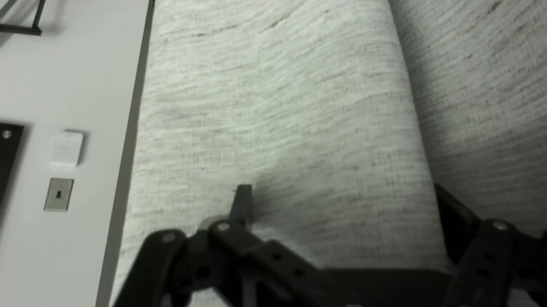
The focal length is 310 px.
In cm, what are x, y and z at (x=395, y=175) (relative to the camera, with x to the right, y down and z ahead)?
(5.2, 0.9, 13.5)

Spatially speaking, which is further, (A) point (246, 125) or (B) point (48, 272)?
(B) point (48, 272)

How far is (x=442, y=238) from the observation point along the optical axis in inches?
5.10

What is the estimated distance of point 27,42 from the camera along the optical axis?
1.191 meters

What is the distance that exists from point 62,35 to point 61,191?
0.644m

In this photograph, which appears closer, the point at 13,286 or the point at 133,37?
the point at 13,286

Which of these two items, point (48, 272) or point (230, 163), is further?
point (48, 272)

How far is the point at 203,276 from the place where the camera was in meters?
0.115

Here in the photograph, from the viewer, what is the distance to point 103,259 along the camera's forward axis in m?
1.091

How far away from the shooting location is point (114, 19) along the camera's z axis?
1.397m

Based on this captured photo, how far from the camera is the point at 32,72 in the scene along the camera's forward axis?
1.168m

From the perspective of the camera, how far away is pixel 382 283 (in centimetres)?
8.9

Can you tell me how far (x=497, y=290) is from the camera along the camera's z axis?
0.252ft

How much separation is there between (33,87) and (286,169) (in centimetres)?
136.5

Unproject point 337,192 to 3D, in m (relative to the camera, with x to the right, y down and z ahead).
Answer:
(0.028, 0.018, 0.141)

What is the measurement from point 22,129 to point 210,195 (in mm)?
1273

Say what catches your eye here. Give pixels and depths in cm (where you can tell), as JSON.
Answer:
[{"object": "wall switch", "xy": [59, 194], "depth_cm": 108.7}, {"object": "curtain", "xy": [290, 106]}]

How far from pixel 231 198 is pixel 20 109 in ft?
4.304
